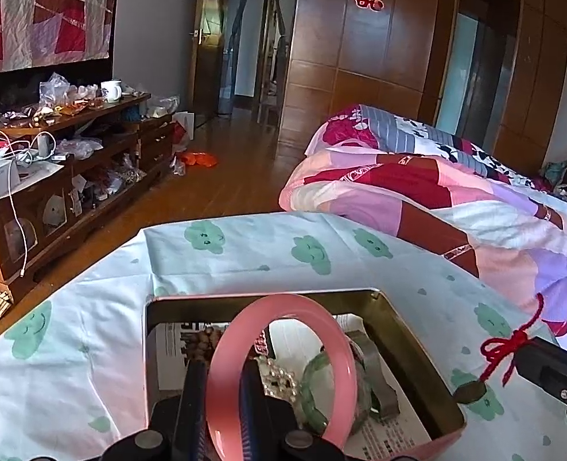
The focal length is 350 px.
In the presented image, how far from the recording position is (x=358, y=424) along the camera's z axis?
0.211m

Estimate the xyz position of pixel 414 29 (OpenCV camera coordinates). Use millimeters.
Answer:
(1211, -1765, 2584)

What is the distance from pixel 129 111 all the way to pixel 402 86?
2.301 m

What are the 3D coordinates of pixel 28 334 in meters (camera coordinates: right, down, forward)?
(-0.197, 0.077, 0.214)

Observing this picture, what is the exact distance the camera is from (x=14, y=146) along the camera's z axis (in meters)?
0.985

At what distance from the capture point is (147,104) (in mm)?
1710

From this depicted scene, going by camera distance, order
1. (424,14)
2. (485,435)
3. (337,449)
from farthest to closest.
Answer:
(424,14), (485,435), (337,449)

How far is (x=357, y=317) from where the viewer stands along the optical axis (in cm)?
31.7

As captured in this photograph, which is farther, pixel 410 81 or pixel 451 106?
pixel 451 106

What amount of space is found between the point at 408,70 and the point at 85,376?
3248mm

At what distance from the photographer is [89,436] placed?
16.4 centimetres

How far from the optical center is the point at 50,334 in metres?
0.221

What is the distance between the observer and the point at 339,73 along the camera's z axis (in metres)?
2.896

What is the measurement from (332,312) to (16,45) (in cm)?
146.1

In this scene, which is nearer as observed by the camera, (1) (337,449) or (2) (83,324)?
(1) (337,449)

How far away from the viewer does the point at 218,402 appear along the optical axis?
0.327 ft

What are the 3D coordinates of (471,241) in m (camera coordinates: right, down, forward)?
(0.399, 0.010, 0.672)

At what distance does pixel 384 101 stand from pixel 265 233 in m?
2.928

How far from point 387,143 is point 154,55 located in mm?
1872

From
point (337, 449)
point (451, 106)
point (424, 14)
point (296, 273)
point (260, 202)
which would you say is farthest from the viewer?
point (451, 106)

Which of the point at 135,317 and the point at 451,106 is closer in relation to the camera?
the point at 135,317

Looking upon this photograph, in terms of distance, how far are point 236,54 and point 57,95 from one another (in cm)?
352.8

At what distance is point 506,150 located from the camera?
271.9 cm
